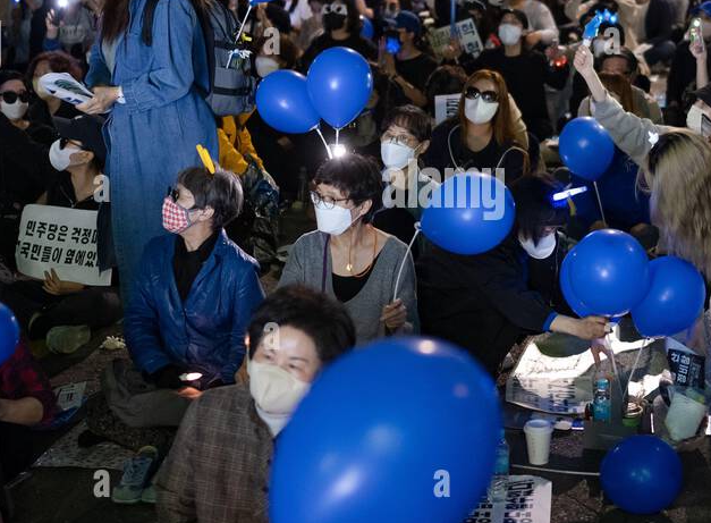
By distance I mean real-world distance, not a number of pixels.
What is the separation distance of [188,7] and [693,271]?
2637 millimetres

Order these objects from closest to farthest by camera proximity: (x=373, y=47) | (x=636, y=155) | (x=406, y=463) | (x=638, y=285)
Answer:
1. (x=406, y=463)
2. (x=638, y=285)
3. (x=636, y=155)
4. (x=373, y=47)

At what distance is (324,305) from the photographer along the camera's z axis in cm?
459

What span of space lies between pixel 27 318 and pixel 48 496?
2189 millimetres

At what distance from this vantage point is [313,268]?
6.48m

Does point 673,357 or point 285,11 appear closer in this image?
point 673,357

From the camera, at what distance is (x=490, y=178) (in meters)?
6.51

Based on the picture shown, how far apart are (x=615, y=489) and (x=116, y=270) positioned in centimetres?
387

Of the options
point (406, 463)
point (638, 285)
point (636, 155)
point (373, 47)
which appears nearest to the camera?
point (406, 463)

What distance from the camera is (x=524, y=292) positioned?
669 centimetres

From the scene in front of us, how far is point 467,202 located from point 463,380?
113 inches

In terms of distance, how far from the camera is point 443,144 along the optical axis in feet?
27.1

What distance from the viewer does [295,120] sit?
843 centimetres

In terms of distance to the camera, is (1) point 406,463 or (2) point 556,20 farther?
(2) point 556,20

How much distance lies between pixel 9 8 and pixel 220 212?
8015 mm

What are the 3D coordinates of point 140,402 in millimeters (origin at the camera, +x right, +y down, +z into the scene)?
(-858, 561, 6223)

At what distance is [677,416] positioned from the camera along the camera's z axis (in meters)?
6.62

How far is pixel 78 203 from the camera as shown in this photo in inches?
345

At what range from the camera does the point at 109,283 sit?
28.4 feet

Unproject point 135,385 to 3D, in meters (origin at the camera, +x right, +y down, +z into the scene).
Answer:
(-0.89, 0.50, 6.30)

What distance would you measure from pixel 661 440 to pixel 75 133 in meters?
3.92

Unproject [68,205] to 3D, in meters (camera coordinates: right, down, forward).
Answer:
(-1.63, -0.32, 8.88)

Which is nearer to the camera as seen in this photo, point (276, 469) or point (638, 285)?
point (276, 469)
